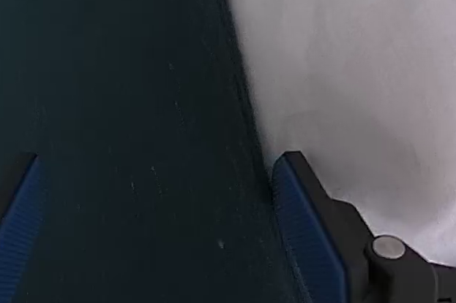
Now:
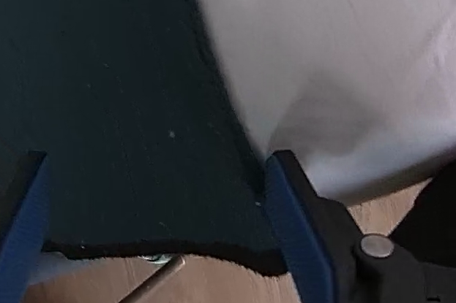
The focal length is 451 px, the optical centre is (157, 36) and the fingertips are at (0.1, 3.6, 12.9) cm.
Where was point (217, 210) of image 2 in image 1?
out of view
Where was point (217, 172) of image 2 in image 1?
[262, 278]
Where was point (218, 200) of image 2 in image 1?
out of view
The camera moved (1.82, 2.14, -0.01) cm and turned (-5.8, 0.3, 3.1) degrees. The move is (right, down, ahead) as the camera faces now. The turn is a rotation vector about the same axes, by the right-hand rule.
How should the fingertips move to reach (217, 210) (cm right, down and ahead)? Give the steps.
Match in image 1: out of view, so can't triangulate
Estimated depth ≈ 13.9 cm
Right of the camera ≈ 2.0 cm
Down from the camera ≈ 5.7 cm
From the fingertips = (right, down, depth) - fingertips = (2.0, 5.7, 13.9) - (0.1, 3.6, 12.9) = (1.9, 2.1, 1.0) cm
If I closed now, would that point be between the fingertips? no
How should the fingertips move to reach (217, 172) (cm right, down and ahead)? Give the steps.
Match in image 1: (262, 278)
Lens distortion: too large to triangulate
Estimated depth ≈ 13.8 cm
Right of the camera ≈ 1.9 cm
Down from the camera ≈ 4.3 cm
From the fingertips = (right, down, depth) - fingertips = (1.9, 4.3, 13.8) - (0.1, 3.6, 12.9) = (1.8, 0.7, 0.9) cm
If I closed now, would that point be between the fingertips? maybe
